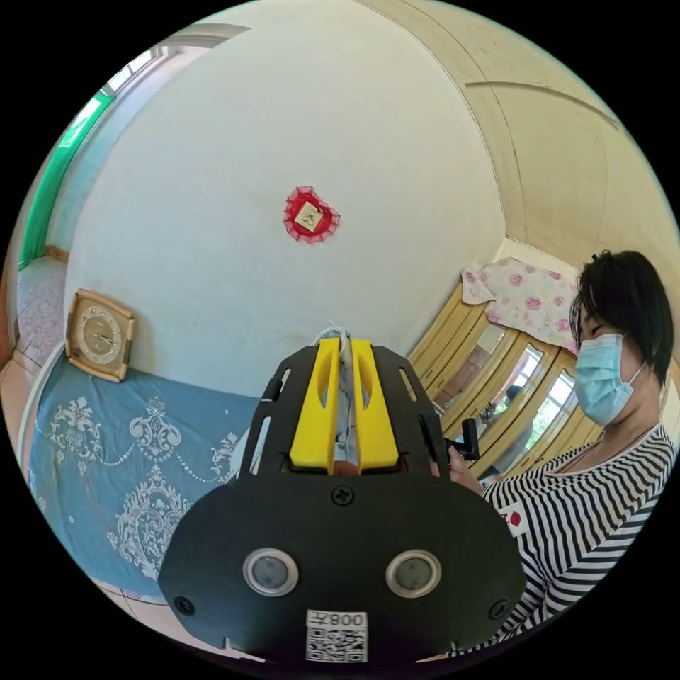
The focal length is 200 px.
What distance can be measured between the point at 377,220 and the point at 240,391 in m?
1.51

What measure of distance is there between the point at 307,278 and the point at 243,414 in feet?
3.22

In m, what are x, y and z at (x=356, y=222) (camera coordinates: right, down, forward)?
(0.093, -0.753, 1.085)

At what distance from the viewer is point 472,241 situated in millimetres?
1744

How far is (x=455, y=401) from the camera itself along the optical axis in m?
1.76

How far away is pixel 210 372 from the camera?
1.12 m

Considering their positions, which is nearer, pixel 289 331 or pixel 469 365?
pixel 289 331

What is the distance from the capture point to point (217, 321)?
99.2 cm

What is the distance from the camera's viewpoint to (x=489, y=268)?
5.826ft

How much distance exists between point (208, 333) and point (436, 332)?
2078 mm

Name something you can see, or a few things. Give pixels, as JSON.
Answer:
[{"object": "jeans", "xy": [345, 404]}, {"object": "clock", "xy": [99, 334]}]

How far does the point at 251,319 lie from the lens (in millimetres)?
1101

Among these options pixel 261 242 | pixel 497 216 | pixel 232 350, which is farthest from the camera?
pixel 497 216

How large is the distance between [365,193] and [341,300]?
722mm

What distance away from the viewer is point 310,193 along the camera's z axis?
86.4 cm

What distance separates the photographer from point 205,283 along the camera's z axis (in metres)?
0.85

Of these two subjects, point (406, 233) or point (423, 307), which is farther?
point (423, 307)

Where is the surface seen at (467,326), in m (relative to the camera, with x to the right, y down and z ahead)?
(1.301, -0.197, 1.808)
